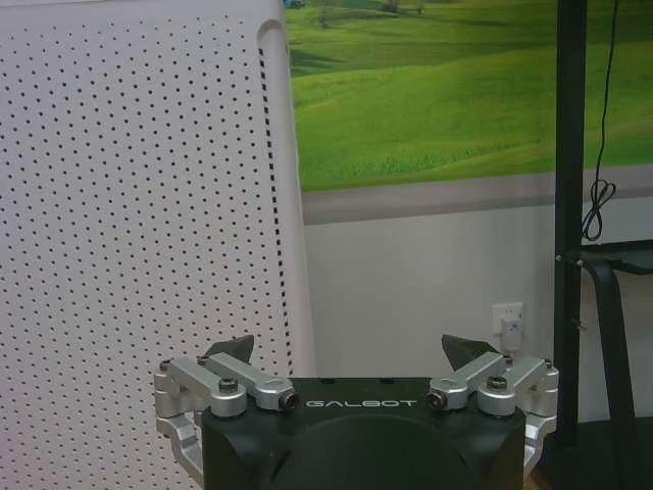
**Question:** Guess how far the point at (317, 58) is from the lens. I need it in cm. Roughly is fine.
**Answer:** About 97 centimetres.

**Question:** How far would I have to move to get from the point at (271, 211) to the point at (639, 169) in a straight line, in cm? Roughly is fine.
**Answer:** About 103 centimetres.

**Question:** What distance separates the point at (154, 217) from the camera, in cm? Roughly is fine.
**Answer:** About 50 centimetres.

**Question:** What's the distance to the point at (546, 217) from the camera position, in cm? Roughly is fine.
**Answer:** About 104 centimetres.

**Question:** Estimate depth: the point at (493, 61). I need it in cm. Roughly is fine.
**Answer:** About 98 centimetres.

